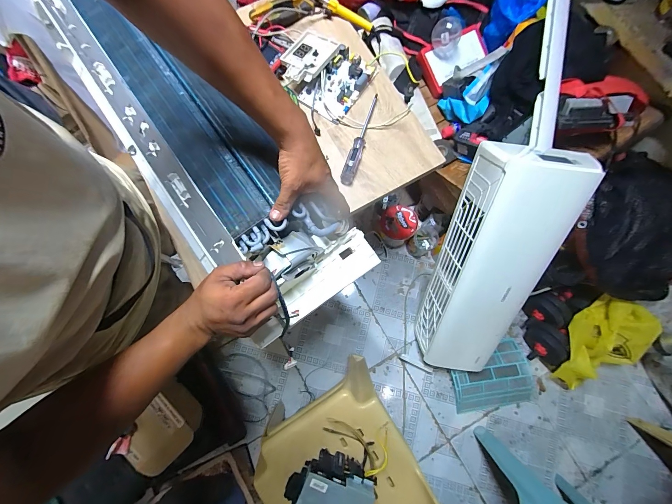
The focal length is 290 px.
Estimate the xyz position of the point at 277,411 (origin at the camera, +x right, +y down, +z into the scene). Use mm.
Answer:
(-247, 675, 1208)

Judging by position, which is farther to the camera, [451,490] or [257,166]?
[451,490]

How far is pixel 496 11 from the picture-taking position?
1.014 meters

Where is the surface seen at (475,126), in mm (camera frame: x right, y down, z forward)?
(446, -403, 917)

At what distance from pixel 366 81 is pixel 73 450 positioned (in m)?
0.778

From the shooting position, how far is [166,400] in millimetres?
1012

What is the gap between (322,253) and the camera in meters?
0.565

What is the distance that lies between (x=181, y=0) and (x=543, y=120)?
3.297 feet

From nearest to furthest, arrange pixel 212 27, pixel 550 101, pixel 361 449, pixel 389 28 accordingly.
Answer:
pixel 212 27 < pixel 361 449 < pixel 550 101 < pixel 389 28

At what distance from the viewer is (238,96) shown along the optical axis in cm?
35.3

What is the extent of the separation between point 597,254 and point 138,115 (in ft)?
4.317

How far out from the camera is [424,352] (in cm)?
114.2

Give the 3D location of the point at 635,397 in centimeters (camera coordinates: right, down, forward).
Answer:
(123.7, 60.3, 118.5)

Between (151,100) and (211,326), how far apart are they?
0.396 meters

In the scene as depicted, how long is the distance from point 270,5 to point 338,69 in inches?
9.36

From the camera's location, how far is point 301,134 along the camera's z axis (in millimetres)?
402

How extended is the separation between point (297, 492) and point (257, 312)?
602 mm

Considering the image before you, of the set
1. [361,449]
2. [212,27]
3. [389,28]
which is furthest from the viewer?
[389,28]

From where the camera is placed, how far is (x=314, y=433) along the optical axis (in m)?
0.783

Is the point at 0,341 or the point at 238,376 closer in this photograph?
the point at 0,341

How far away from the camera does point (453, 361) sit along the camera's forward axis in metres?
1.096

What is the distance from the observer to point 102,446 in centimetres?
31.7

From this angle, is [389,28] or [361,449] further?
[389,28]
